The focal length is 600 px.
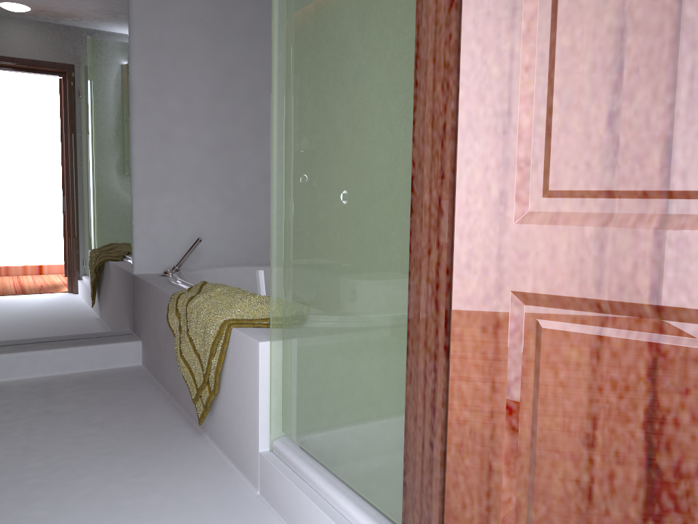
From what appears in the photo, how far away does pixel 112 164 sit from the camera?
3118 mm

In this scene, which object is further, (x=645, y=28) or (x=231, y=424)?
(x=231, y=424)

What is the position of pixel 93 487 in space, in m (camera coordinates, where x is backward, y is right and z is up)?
(-1.79, -0.76, -0.67)

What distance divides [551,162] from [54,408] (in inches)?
92.3

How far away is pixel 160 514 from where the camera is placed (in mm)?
1646

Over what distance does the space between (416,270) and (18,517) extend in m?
1.34

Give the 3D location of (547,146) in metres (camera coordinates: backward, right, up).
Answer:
(-0.77, 0.25, 0.15)

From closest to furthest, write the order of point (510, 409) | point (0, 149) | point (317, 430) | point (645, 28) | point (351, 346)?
1. point (645, 28)
2. point (510, 409)
3. point (351, 346)
4. point (317, 430)
5. point (0, 149)

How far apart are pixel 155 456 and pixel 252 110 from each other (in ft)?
6.97

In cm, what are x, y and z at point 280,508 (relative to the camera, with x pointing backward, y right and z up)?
(-164, -19, -67)

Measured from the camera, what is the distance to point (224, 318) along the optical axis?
1944 mm

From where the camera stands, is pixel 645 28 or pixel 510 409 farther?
pixel 510 409

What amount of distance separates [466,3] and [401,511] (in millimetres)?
966

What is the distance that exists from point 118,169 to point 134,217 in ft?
0.87

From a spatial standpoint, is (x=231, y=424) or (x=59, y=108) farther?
(x=59, y=108)

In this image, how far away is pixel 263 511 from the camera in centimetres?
167

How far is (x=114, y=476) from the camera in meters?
1.86

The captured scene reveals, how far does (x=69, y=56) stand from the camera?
2.97 meters

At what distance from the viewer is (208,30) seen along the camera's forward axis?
332 centimetres

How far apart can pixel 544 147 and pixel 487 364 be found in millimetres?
300

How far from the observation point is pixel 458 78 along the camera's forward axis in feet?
2.87

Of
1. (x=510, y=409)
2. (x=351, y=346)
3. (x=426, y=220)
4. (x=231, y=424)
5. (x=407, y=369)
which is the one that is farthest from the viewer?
(x=231, y=424)

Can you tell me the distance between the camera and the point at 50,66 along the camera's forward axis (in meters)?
2.93
